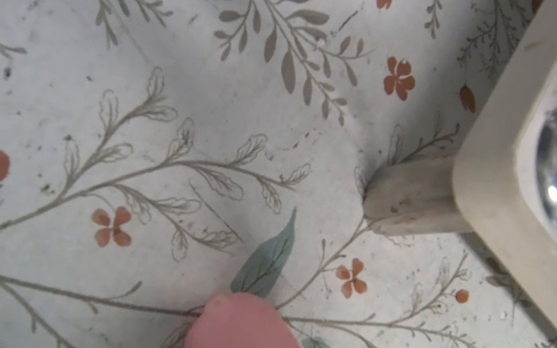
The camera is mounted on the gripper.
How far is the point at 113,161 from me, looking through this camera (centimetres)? 10.9 centimetres
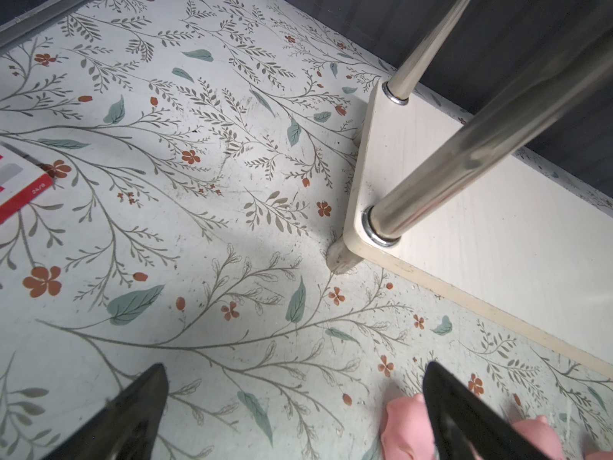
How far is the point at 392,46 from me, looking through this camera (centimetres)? 46.2 centimetres
